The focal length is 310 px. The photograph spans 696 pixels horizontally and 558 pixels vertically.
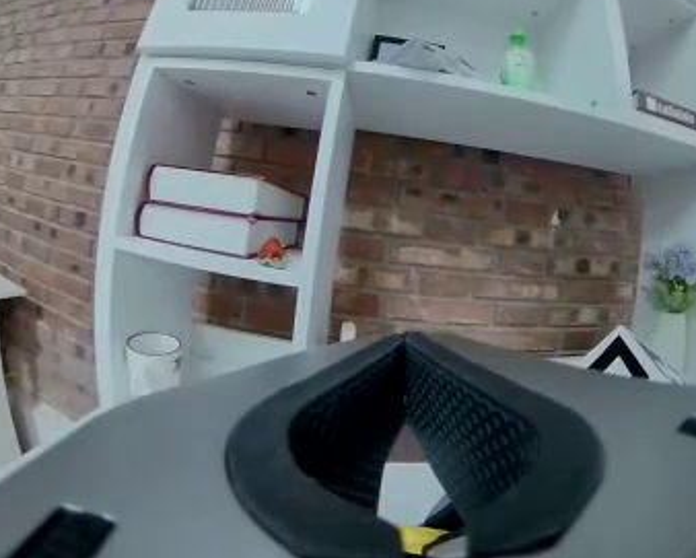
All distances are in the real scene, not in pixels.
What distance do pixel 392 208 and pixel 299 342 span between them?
1.225 feet

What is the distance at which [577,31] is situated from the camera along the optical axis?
1.096 ft

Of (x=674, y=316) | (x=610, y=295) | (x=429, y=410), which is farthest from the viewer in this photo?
(x=610, y=295)

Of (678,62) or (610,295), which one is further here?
(610,295)

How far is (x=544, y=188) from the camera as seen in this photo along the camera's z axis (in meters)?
0.598

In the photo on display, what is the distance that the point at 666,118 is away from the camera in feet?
0.906

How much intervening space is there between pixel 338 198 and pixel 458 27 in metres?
0.472

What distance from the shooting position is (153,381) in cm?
41.9

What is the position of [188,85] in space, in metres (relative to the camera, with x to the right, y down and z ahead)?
(-0.251, -0.269, 0.386)

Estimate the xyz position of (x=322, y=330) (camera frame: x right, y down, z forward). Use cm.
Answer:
(-3.8, 7.6, 47.3)

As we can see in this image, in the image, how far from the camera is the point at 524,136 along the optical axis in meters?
0.426

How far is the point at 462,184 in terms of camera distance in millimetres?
612

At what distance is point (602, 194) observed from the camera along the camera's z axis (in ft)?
1.925

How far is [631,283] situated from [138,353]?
102.2 cm

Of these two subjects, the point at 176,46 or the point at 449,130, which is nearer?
the point at 176,46

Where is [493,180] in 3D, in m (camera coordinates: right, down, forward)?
(0.318, -0.207, 0.605)

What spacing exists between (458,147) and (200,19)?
539 millimetres

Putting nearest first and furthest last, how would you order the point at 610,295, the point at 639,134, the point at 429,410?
the point at 429,410
the point at 639,134
the point at 610,295

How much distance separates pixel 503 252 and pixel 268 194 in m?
0.504

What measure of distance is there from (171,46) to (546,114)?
519 mm

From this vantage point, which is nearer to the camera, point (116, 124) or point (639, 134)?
point (639, 134)

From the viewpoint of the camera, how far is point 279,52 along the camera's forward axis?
0.300 meters

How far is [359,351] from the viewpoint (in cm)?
10.6
